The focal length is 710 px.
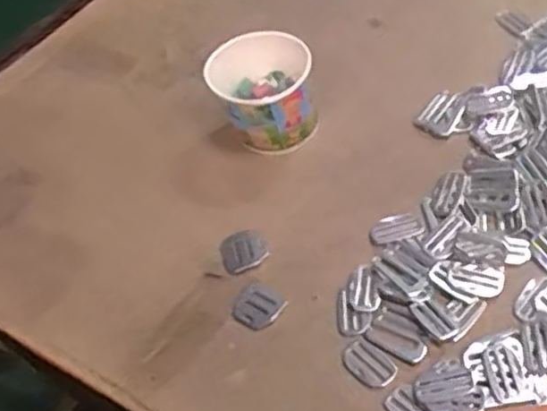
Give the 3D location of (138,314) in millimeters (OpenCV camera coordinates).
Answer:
(-108, 94, 636)

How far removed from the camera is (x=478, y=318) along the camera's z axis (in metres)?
0.539

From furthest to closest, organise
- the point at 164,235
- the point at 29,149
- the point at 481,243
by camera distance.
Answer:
1. the point at 29,149
2. the point at 164,235
3. the point at 481,243

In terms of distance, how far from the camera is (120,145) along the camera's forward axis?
764 mm

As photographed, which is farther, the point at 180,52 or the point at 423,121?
the point at 180,52

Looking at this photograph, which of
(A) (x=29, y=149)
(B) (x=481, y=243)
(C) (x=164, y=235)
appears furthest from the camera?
(A) (x=29, y=149)

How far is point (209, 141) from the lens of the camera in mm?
751

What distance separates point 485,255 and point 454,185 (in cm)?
8.5

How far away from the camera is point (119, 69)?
854mm

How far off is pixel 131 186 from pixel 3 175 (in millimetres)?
132

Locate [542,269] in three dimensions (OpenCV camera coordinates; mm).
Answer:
(221, 52, 552)

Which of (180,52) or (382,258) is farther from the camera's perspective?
(180,52)

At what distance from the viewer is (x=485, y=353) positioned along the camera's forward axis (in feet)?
1.684

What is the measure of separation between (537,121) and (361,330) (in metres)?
0.262

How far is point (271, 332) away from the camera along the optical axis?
589 millimetres

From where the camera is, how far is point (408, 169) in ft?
2.156

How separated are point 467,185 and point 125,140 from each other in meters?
0.344

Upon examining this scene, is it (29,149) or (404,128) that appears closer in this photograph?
(404,128)

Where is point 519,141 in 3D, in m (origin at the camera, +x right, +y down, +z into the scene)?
(0.225, -0.060, 0.628)

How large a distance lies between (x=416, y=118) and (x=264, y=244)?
0.201 m

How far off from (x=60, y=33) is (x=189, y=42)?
0.148m

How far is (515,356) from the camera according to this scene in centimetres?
50.4

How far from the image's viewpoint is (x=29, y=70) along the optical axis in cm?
87.1
